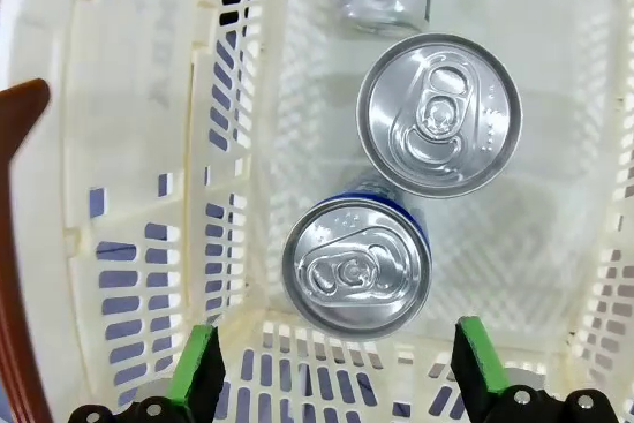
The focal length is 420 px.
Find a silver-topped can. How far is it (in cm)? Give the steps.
Location: (439, 116)
Edges: (364, 78), (512, 152)
Size in pixels = √((512 - 364)² + (152 - 78)²) = 165 px
Physical size ≈ 5.2 cm
Depth = focal length × physical size / size in pixels = 420 × 5.2 / 165 = 13.2 cm
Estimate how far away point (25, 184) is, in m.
0.092
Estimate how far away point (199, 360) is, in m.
0.114
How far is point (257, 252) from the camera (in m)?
0.287
